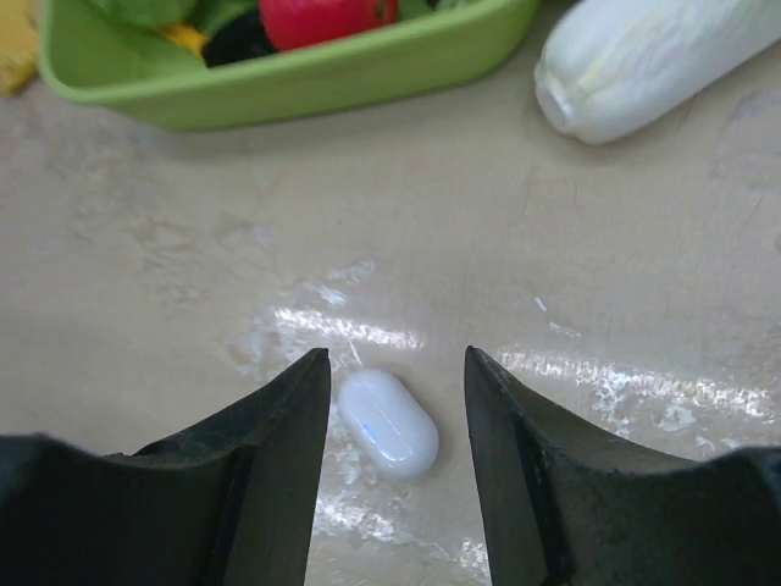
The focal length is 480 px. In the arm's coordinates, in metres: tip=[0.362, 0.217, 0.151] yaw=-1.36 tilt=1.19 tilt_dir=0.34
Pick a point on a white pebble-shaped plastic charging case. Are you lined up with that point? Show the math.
White pebble-shaped plastic charging case: at (381, 414)
Where the gripper would land if lowered straight down: (470, 397)
Gap right in the picture ≈ -0.044 m
Gap up in the picture ≈ -0.009 m
Picture right, in the arm's axes = (cos(yaw), sin(yaw)) = (cos(-1.36), sin(-1.36)) = (0.209, -0.978)
Picture up, in the arm's axes = (-sin(yaw), cos(yaw)) = (0.978, 0.209)
Move = gap right × picture right + gap up × picture up = -0.044 × (0.209, -0.978) + (-0.009) × (0.978, 0.209) = (-0.018, 0.041) m
New position = tip + move = (0.362, 0.217) + (-0.018, 0.041) = (0.344, 0.258) m
Length of the move = √((-0.018)² + 0.041²) = 0.045 m
Lined up (within 0.02 m)? 0.045 ≥ 0.02, so no
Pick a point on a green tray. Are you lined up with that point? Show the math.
Green tray: at (99, 61)
Where the gripper would land if lowered straight down: (470, 397)
Gap right in the picture ≈ -0.255 m
Gap up in the picture ≈ 0.248 m
Picture right, in the arm's axes = (cos(yaw), sin(yaw)) = (cos(-1.36), sin(-1.36)) = (0.209, -0.978)
Picture up, in the arm's axes = (-sin(yaw), cos(yaw)) = (0.978, 0.209)
Move = gap right × picture right + gap up × picture up = -0.255 × (0.209, -0.978) + 0.248 × (0.978, 0.209) = (0.189, 0.301) m
New position = tip + move = (0.362, 0.217) + (0.189, 0.301) = (0.551, 0.518) m
Length of the move = √(0.189² + 0.301²) = 0.355 m
Lined up (within 0.02 m)? 0.355 ≥ 0.02, so no
